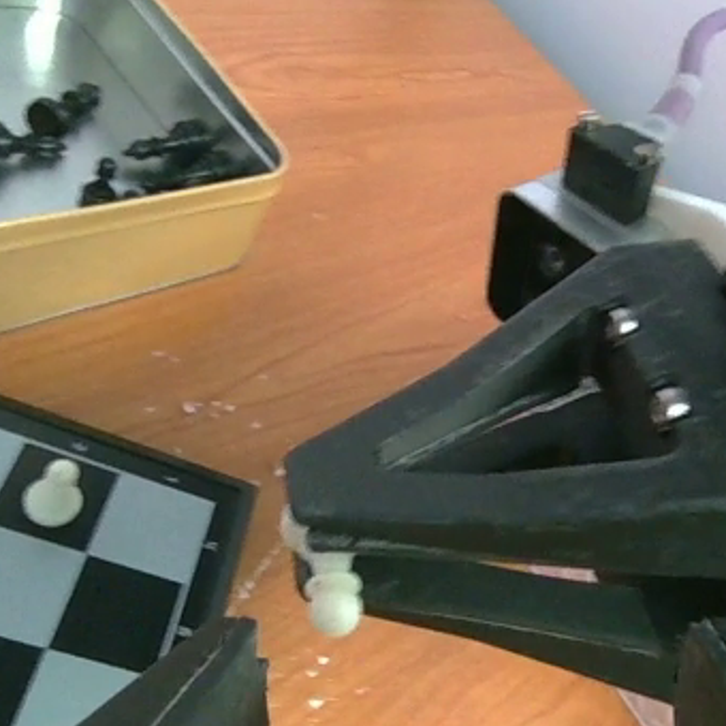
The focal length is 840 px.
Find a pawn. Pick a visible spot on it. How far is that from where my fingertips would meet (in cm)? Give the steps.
Where the fingertips would meet: at (472, 675), depth ≈ 9.5 cm
Pawn: at (52, 492), depth ≈ 25.5 cm
Forward = object depth − fingertip depth = 25.5 − 9.5 = 16.0 cm
Right of the fingertips ≈ -12.7 cm
Down from the fingertips ≈ 0.3 cm
Distance = √(forward² + right² + down²) = √(16.0² + (-12.7)² + 0.3²) = 20.4 cm
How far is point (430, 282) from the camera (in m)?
0.456
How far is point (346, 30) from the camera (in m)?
0.584
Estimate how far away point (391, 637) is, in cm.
31.3
